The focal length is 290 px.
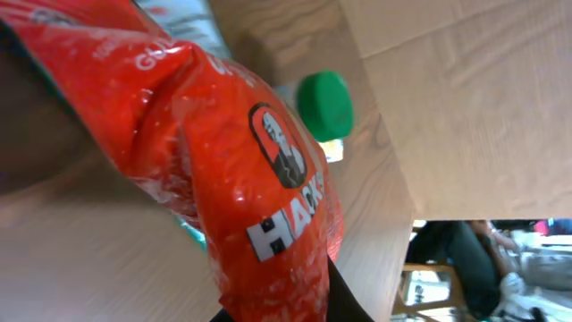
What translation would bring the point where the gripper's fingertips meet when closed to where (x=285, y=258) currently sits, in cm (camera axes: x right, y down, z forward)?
(0.0, -1.2, -3.2)

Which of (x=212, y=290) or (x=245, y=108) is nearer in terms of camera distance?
(x=245, y=108)

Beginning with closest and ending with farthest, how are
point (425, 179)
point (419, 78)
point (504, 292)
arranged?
point (419, 78), point (425, 179), point (504, 292)

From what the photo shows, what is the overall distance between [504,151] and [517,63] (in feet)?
0.535

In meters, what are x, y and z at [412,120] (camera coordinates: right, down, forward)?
(0.250, -0.083, 0.582)

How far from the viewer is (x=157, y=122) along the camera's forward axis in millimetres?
64

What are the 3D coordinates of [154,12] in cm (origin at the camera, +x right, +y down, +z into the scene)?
(-9.4, -10.4, 20.2)

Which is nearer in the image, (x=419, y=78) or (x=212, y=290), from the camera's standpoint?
(x=212, y=290)

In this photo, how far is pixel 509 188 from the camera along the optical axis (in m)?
0.562

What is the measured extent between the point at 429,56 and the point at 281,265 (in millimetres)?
544

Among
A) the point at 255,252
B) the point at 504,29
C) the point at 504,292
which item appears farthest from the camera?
the point at 504,292

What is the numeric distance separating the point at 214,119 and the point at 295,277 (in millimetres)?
39

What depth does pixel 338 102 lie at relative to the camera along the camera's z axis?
10.64 inches

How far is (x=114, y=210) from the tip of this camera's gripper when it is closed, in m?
0.145

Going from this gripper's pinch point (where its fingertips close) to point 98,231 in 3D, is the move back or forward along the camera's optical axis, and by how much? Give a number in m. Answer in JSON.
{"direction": "forward", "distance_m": 0.084}

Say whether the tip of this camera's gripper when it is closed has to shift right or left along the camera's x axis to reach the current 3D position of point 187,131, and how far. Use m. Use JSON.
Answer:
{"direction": "left", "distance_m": 0.021}

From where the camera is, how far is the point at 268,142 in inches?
2.81

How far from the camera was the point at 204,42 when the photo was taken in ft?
0.751

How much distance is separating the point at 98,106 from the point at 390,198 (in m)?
0.574

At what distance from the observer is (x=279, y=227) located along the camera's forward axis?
64 mm

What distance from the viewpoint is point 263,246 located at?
6.2cm

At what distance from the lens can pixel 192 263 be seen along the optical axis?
22.5cm

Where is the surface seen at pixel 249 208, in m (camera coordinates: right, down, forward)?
(-0.008, 0.010, 0.062)

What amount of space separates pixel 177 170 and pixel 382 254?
504 millimetres

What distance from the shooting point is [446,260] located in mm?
1510

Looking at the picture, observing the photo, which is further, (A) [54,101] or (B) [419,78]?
(B) [419,78]

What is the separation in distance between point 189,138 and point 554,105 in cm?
59.6
